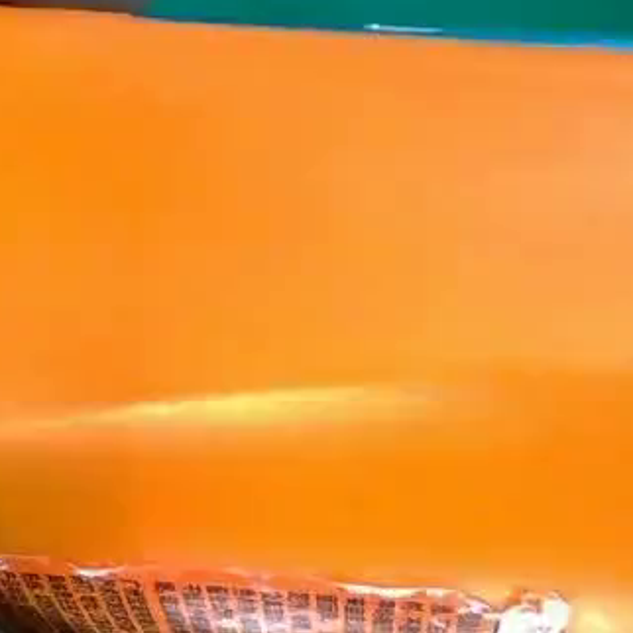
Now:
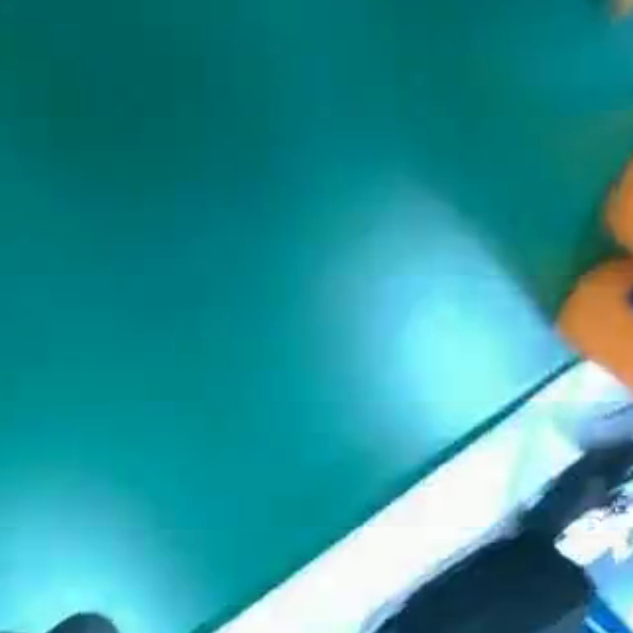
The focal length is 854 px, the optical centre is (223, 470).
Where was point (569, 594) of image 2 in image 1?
out of view
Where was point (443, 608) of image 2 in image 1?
out of view
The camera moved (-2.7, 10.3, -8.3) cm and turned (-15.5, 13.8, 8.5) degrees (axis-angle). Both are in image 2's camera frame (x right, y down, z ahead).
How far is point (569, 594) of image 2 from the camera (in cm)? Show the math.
In image 1: out of view, so can't triangulate
Estimated depth: about 89.5 cm
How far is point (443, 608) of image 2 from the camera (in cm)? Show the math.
In image 1: out of view, so can't triangulate
Estimated depth: about 89.9 cm
